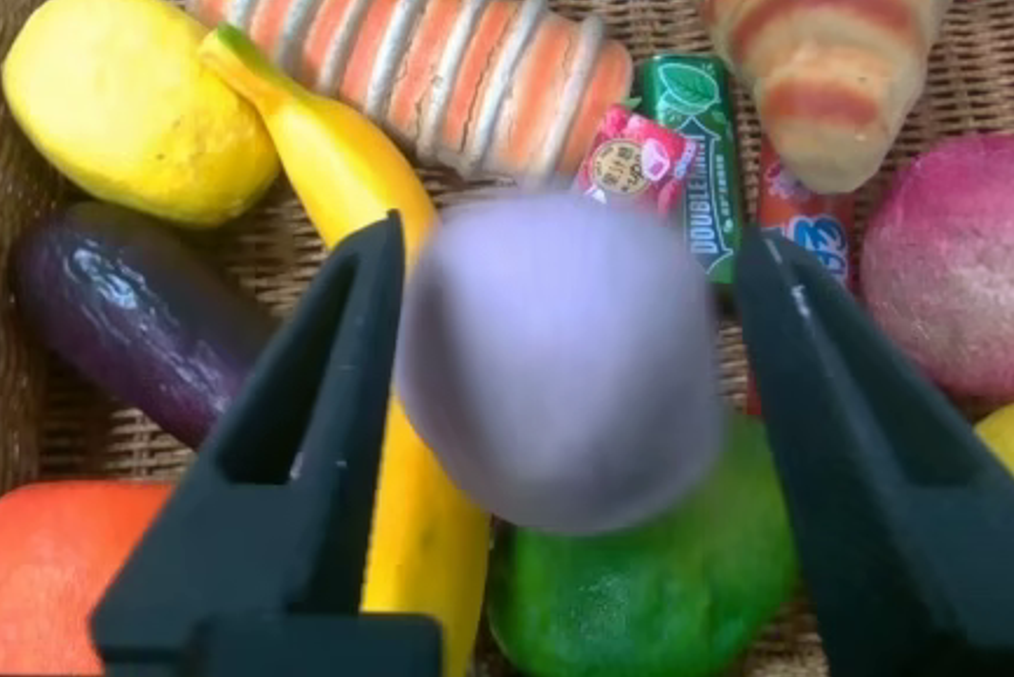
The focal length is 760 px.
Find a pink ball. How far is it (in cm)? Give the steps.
Position in the image: (1010, 240)
Opposite edges: (1006, 137), (1006, 399)
Apparent span = 399 - 137 = 262 px
Actual span ≈ 7.0 cm
Distance from the camera = focal length × actual span / apparent span = 760 × 7.0 / 262 = 20.3 cm
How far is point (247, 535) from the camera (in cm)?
8.0
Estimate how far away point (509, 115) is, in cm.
23.1
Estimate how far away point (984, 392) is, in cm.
20.8
